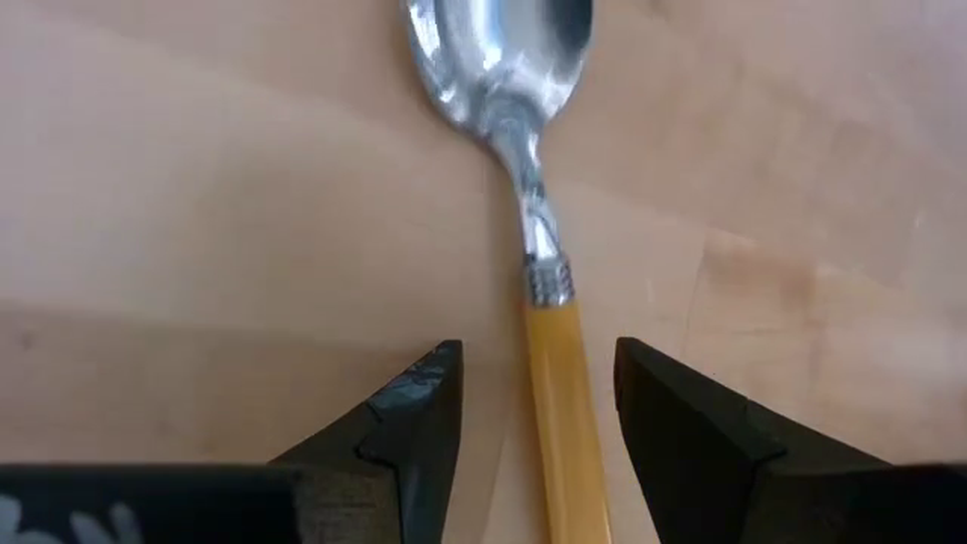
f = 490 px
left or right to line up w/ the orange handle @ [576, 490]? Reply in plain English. Measured against the claw, the orange handle @ [576, 490] lies right.
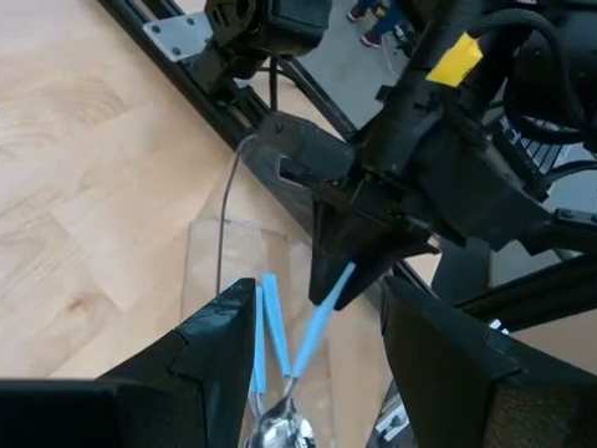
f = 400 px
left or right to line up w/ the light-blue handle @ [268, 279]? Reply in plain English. Measured against the claw, the light-blue handle @ [268, 279] lies left.
